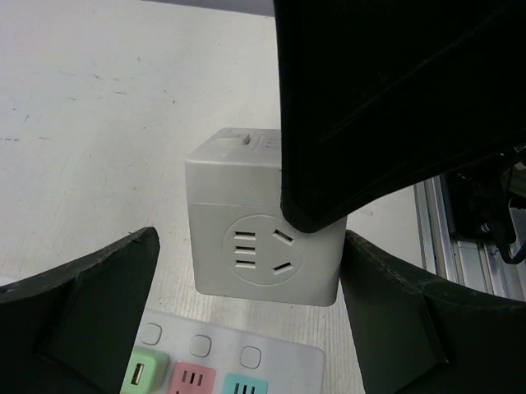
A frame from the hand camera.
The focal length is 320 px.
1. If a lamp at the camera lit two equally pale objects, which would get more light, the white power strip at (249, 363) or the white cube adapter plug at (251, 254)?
the white cube adapter plug
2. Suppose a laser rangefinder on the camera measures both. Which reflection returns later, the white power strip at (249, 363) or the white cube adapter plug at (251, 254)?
the white power strip
